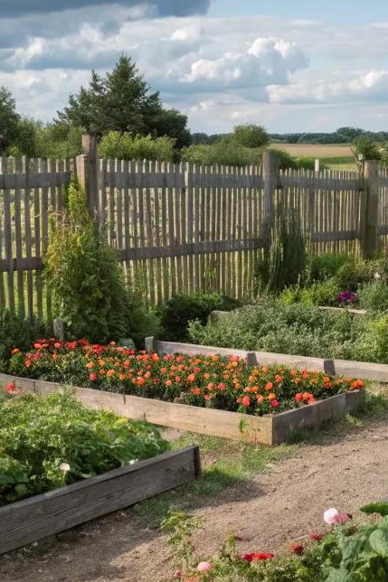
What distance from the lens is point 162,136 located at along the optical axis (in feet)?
166

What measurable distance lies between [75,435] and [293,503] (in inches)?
53.5

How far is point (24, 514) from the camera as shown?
481cm

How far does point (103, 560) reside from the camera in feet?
15.2

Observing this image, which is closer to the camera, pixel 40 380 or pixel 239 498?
pixel 239 498

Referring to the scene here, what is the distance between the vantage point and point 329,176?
13486 mm

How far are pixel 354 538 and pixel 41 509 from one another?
2.14 m

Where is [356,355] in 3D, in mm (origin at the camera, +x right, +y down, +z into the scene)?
(1605, 637, 8786)

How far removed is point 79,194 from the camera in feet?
31.3

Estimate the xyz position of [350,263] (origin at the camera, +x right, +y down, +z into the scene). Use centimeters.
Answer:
(221, -39, 1263)

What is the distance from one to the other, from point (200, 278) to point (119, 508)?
6.17 metres

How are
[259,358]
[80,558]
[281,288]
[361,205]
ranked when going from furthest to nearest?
[361,205]
[281,288]
[259,358]
[80,558]

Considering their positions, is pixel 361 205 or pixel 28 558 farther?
pixel 361 205

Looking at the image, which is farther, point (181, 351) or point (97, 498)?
point (181, 351)

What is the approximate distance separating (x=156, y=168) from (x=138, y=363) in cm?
366

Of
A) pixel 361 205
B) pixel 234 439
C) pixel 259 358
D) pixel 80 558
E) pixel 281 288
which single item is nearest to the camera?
pixel 80 558

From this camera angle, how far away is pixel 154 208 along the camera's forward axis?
10629 mm

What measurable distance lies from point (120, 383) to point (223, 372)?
0.84m

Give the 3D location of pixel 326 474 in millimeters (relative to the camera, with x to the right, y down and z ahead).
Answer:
(870, 1203, 5820)

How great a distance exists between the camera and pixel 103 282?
914 centimetres

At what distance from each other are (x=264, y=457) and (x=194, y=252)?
17.0ft

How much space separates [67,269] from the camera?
9.04 meters

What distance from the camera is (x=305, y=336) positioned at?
9.00m
